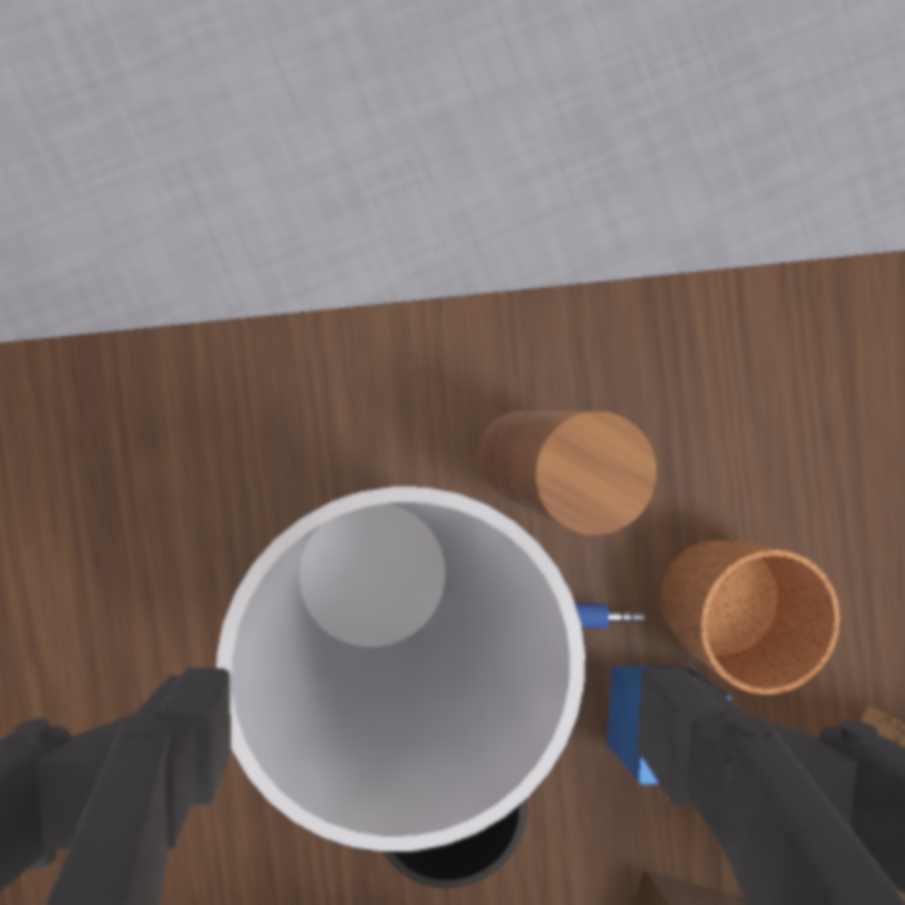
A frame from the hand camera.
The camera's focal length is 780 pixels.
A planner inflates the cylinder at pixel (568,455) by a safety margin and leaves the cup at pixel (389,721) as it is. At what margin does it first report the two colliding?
14 mm
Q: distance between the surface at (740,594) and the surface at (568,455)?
117 mm
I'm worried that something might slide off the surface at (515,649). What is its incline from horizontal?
83°
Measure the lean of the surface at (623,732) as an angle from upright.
0°
